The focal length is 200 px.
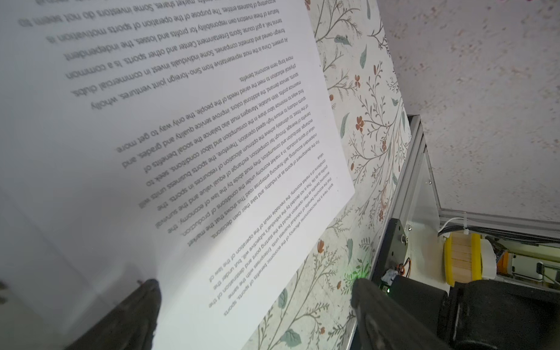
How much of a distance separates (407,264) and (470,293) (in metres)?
0.139

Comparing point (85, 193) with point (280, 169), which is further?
point (280, 169)

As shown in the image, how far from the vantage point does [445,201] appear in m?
0.573

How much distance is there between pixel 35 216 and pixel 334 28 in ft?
0.846

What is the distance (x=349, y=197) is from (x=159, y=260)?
0.641 feet

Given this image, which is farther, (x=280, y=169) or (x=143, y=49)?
(x=280, y=169)

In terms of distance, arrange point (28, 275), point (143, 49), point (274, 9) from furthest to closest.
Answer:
1. point (274, 9)
2. point (143, 49)
3. point (28, 275)

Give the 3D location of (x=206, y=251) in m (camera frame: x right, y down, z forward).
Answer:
(-0.044, 0.043, 0.118)

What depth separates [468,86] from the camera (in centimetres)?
36.7

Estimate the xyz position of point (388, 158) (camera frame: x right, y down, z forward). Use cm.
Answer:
(15.8, -2.3, 32.0)

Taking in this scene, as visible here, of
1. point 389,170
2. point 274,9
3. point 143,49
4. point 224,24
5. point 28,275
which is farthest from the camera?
point 389,170

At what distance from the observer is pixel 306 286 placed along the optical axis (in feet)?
0.609

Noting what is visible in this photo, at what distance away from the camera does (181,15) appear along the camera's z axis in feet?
0.350

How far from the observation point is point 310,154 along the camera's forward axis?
0.188 m

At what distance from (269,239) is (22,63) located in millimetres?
150

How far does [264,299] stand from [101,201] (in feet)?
0.400

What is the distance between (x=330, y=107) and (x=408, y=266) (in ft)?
1.027

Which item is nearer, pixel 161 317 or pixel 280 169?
pixel 161 317

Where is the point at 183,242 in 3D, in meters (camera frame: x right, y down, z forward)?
(-0.054, 0.035, 0.109)

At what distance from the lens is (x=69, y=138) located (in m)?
0.075

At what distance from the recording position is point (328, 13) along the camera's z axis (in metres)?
0.206

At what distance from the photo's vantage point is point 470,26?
31.4 centimetres

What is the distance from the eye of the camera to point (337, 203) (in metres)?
0.219
